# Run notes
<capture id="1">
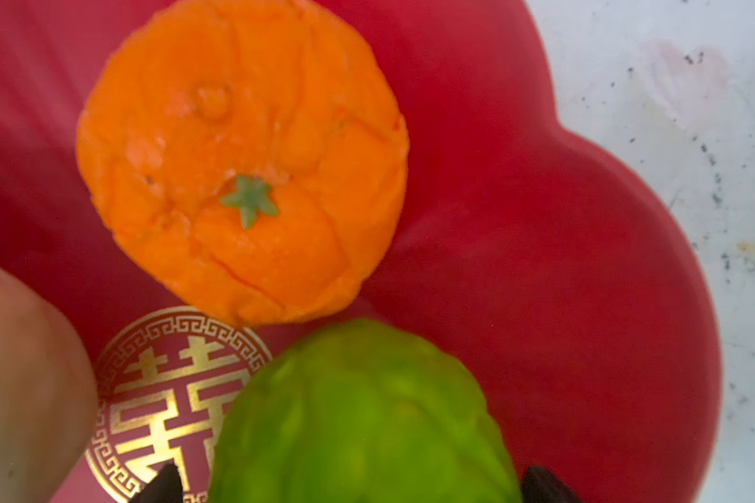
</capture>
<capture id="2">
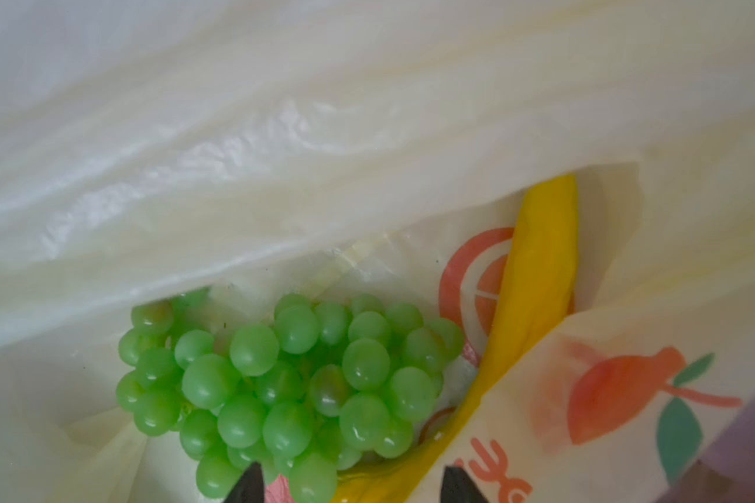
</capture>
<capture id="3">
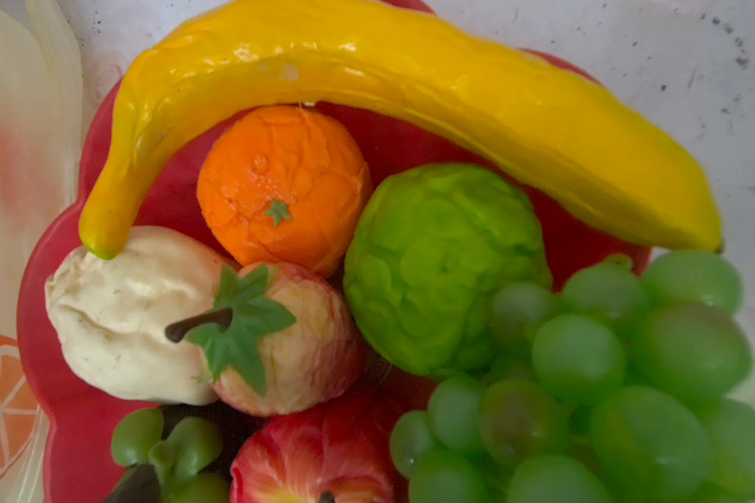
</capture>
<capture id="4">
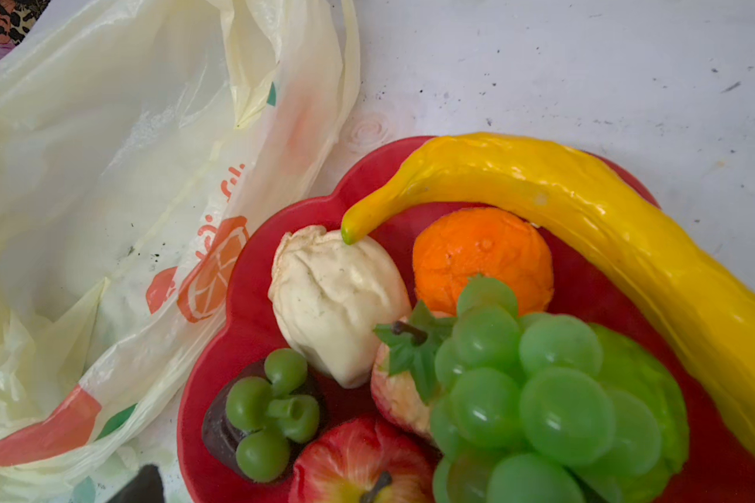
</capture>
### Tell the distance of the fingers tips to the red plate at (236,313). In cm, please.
14.0 centimeters from the fingertips.

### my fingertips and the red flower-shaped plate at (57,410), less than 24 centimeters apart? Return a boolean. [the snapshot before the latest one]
True

